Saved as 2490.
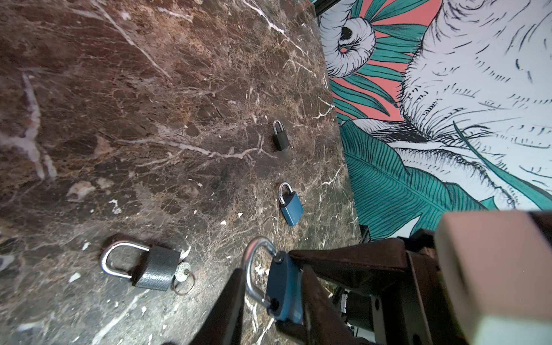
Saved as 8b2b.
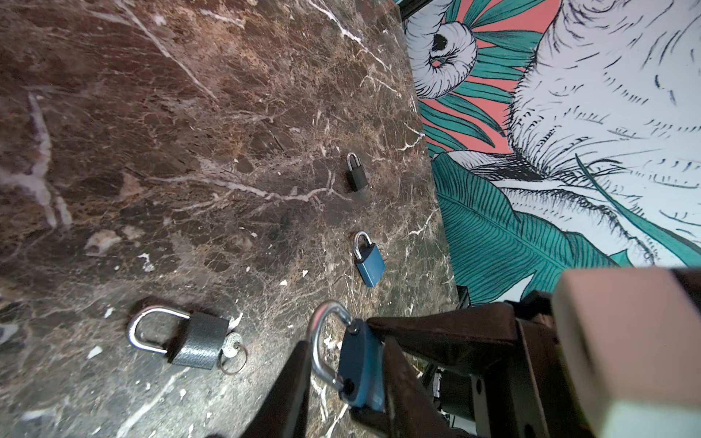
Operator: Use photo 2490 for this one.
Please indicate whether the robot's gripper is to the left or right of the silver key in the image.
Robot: Right.
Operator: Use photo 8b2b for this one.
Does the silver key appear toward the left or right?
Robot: Left.
